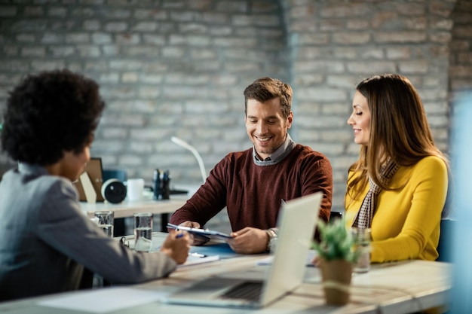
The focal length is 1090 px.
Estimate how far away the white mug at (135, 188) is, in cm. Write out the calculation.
Endpoints: (135, 178), (135, 200)
Actual span ≈ 8.6 cm
Span in the image = 200 - 178 = 22 px
Distance from the camera = focal length · actual span / span in the image = 1090 · 8.6 / 22 = 426.1 cm
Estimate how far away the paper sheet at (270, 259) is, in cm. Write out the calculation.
Endpoints: (256, 264), (315, 264)
Actual span ≈ 14.9 cm
Span in the image = 315 - 256 = 59 px
Distance from the camera = focal length · actual span / span in the image = 1090 · 14.9 / 59 = 275.3 cm
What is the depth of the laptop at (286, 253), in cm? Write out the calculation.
Endpoints: (178, 304), (320, 192)
Actual span ≈ 39.5 cm
Span in the image = √((320 - 178)² + (304 - 192)²) = 181 px
Distance from the camera = focal length · actual span / span in the image = 1090 · 39.5 / 181 = 237.9 cm
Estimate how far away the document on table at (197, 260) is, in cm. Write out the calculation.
Endpoints: (179, 265), (219, 259)
Actual span ≈ 10.3 cm
Span in the image = √((219 - 179)² + (265 - 259)²) = 40 px
Distance from the camera = focal length · actual span / span in the image = 1090 · 10.3 / 40 = 280.7 cm
